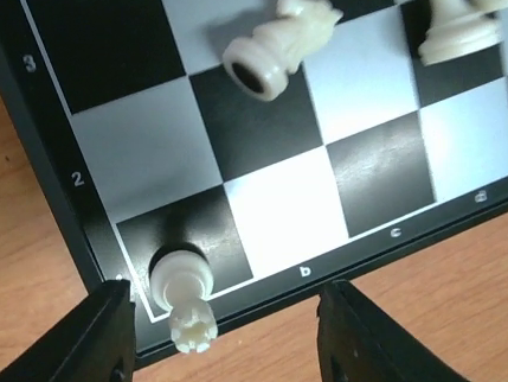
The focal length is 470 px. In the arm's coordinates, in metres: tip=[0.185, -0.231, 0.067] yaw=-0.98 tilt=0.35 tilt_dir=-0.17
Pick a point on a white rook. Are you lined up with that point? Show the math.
White rook: at (181, 292)
Where the gripper would land: (194, 238)
Offset right in the image ≈ -0.005 m
Offset up in the image ≈ -0.010 m
Image right, in the arm's axes = (cos(yaw), sin(yaw)) = (cos(-0.98), sin(-0.98)) = (0.557, -0.830)
Image up, in the arm's axes = (-sin(yaw), cos(yaw)) = (0.830, 0.557)
Move = offset right * image right + offset up * image up = -0.005 * (0.557, -0.830) + (-0.010) * (0.830, 0.557) = (-0.011, -0.001) m
New position = tip + move = (0.185, -0.231) + (-0.011, -0.001) = (0.174, -0.232) m
Length of the move = sqrt((-0.011)^2 + (-0.001)^2) = 0.011 m
Lined up (within 0.02 m)? 0.011 < 0.02, so yes
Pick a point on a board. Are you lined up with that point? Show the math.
Board: at (143, 151)
Where the gripper would land: (194, 238)
Offset right in the image ≈ -0.013 m
Offset up in the image ≈ 0.026 m
Image right, in the arm's axes = (cos(yaw), sin(yaw)) = (cos(-0.98), sin(-0.98)) = (0.557, -0.830)
Image up, in the arm's axes = (-sin(yaw), cos(yaw)) = (0.830, 0.557)
Move = offset right * image right + offset up * image up = -0.013 * (0.557, -0.830) + 0.026 * (0.830, 0.557) = (0.014, 0.025) m
New position = tip + move = (0.185, -0.231) + (0.014, 0.025) = (0.199, -0.206) m
Length of the move = sqrt(0.014^2 + 0.025^2) = 0.029 m
Lined up (within 0.02 m)? 0.029 >= 0.02, so no
